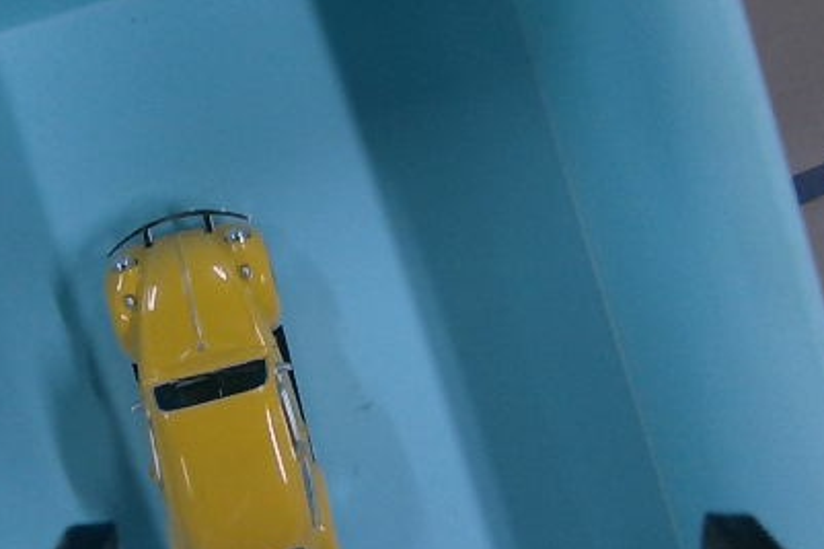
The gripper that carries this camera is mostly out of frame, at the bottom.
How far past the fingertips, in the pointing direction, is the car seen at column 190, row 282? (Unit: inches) 3.8
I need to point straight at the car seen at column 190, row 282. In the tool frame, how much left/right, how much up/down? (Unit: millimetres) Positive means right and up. -51, 27
